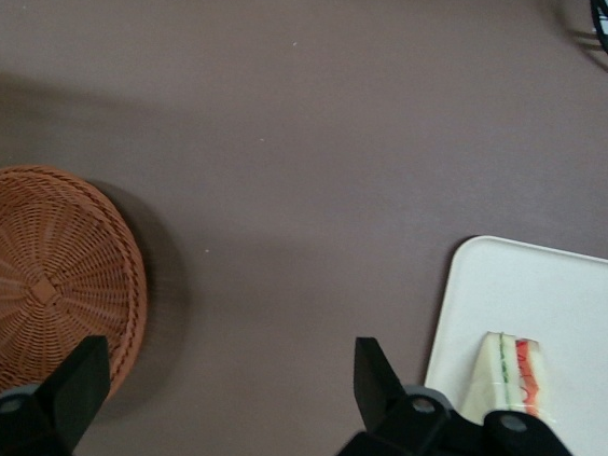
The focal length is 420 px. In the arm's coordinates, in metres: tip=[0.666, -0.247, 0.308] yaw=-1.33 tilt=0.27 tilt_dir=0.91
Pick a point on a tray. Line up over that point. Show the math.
Tray: at (554, 291)
Spot straight below the gripper: (301, 269)
Gap right in the image ≈ 0.255 m
Gap up in the image ≈ -0.021 m
Image right, in the arm's axes = (cos(yaw), sin(yaw)) = (cos(-1.33), sin(-1.33)) = (0.238, -0.971)
Image up, in the arm's axes = (-sin(yaw), cos(yaw)) = (0.971, 0.238)
Move = gap right · image right + gap up · image up = 0.255 · (0.238, -0.971) + (-0.021) · (0.971, 0.238) = (0.040, -0.253) m
New position = tip + move = (0.666, -0.247) + (0.040, -0.253) = (0.706, -0.500) m
Length of the move = √(0.040² + (-0.253)²) = 0.256 m
Lined up before moving (within 0.02 m)? 0.256 ≥ 0.02, so no
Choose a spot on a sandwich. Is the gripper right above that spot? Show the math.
Sandwich: at (512, 377)
Spot straight below the gripper: (301, 269)
Gap right in the image ≈ 0.202 m
Gap up in the image ≈ -0.099 m
Image right, in the arm's axes = (cos(yaw), sin(yaw)) = (cos(-1.33), sin(-1.33)) = (0.238, -0.971)
Image up, in the arm's axes = (-sin(yaw), cos(yaw)) = (0.971, 0.238)
Move = gap right · image right + gap up · image up = 0.202 · (0.238, -0.971) + (-0.099) · (0.971, 0.238) = (-0.048, -0.220) m
New position = tip + move = (0.666, -0.247) + (-0.048, -0.220) = (0.618, -0.467) m
Length of the move = √((-0.048)² + (-0.220)²) = 0.225 m
Lined up (within 0.02 m)? 0.225 ≥ 0.02, so no
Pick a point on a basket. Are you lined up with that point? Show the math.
Basket: at (26, 279)
Spot straight below the gripper: (301, 269)
Gap right in the image ≈ -0.332 m
Gap up in the image ≈ -0.014 m
Image right, in the arm's axes = (cos(yaw), sin(yaw)) = (cos(-1.33), sin(-1.33)) = (0.238, -0.971)
Image up, in the arm's axes = (-sin(yaw), cos(yaw)) = (0.971, 0.238)
Move = gap right · image right + gap up · image up = -0.332 · (0.238, -0.971) + (-0.014) · (0.971, 0.238) = (-0.093, 0.319) m
New position = tip + move = (0.666, -0.247) + (-0.093, 0.319) = (0.573, 0.072) m
Length of the move = √((-0.093)² + 0.319²) = 0.332 m
Lined up (within 0.02 m)? 0.332 ≥ 0.02, so no
